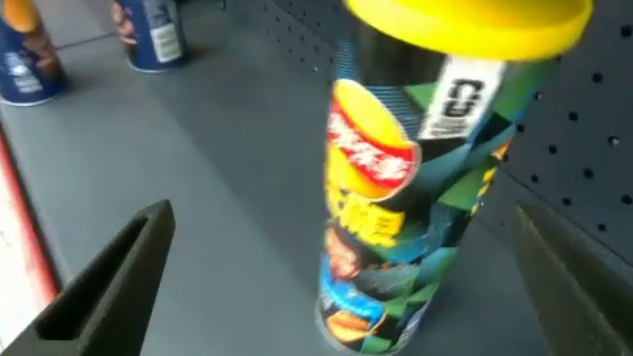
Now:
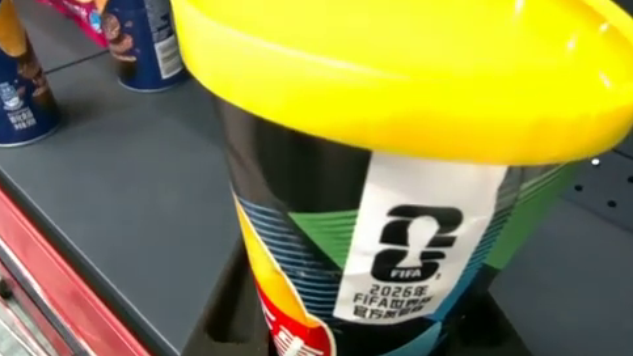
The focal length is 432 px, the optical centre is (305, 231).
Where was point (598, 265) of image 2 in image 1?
[487, 297]
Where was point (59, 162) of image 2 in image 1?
[49, 124]
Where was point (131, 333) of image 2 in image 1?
[45, 271]
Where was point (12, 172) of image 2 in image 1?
[11, 126]
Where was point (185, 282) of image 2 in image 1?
[100, 239]
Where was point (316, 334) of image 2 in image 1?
on the gripper
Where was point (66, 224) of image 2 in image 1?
[32, 175]
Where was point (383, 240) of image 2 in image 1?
moved
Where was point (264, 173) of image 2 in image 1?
on the gripper
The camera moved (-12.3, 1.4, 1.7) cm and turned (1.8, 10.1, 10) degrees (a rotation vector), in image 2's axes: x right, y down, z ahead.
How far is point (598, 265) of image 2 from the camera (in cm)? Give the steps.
In image 1: (487, 297)
Lens distortion: small
Without the rotation = (487, 297) rotated by (-1.8, -10.1, -10) degrees = (413, 282)
Shift in x = 413 − 598 = -185 px
Pixels from centre = 413 − 305 = 108 px
Depth = (focal length × move right − pixels from centre × move ahead) ÷ shift = (432 × (-12.3) − 108 × 1.7) ÷ (-185) = (-5313.6 − 183.6) ÷ (-185) = -5497.2 ÷ (-185) = 29.7 cm
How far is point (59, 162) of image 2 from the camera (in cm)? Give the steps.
In image 1: (49, 124)
Lens distortion: small
Without the rotation = (49, 124) rotated by (-1.8, -10.1, -10) degrees = (-81, 184)
Shift in x = -81 − 59 = -140 px
Pixels from centre = -81 − 305 = -386 px
Depth = (focal length × move right − pixels from centre × move ahead) ÷ shift = (432 × (-12.3) − (-386) × 1.7) ÷ (-140) = (-5313.6 − (-656.2)) ÷ (-140) = -4657.4 ÷ (-140) = 33.3 cm
